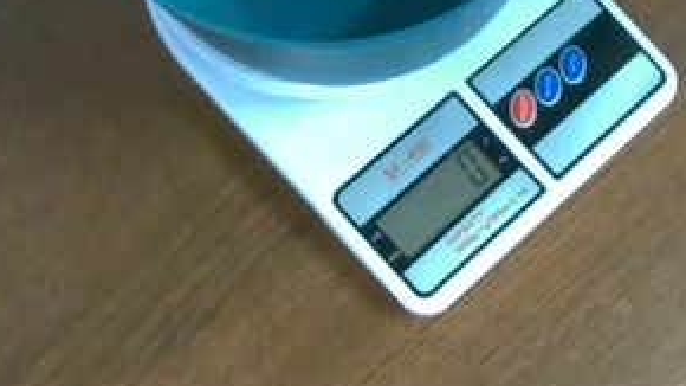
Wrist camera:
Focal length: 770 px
Estimate depth: the spot at pixel (436, 22). Use m. Just the number.
0.238
I'm trying to figure out if the spot at pixel (17, 5) or the spot at pixel (568, 185) is closer to the camera. Which?
spot at pixel (568, 185)
Estimate how far the spot at pixel (31, 105) lies from the spot at pixel (436, 22) in the physical scene. Use m. Just the number.
0.206
Camera distance of the spot at pixel (642, 368) in m? Just the number.
0.292
